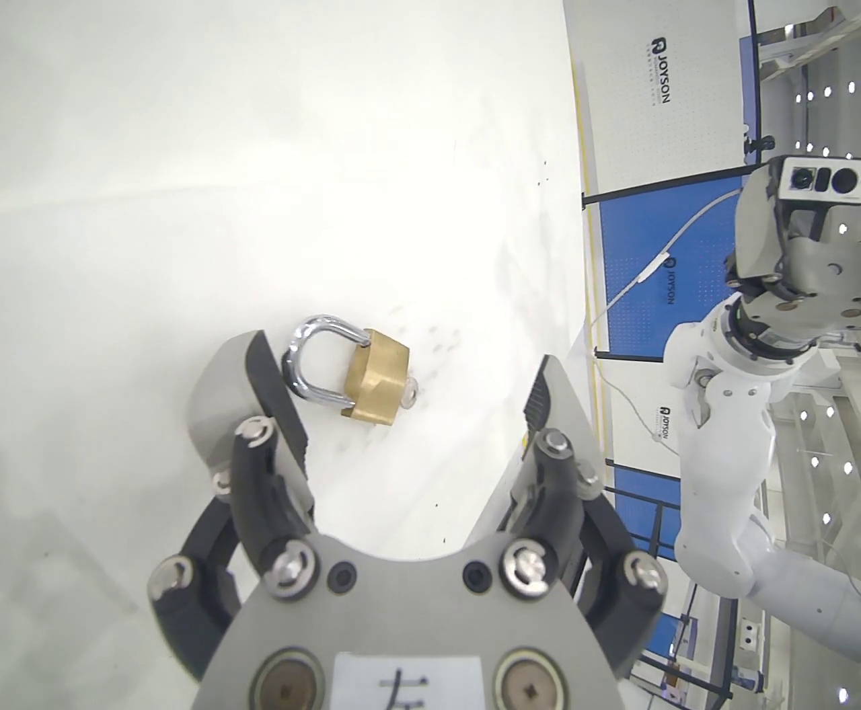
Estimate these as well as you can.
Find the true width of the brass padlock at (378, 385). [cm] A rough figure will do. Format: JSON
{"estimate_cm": 4}
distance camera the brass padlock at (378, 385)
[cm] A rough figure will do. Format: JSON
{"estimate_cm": 16}
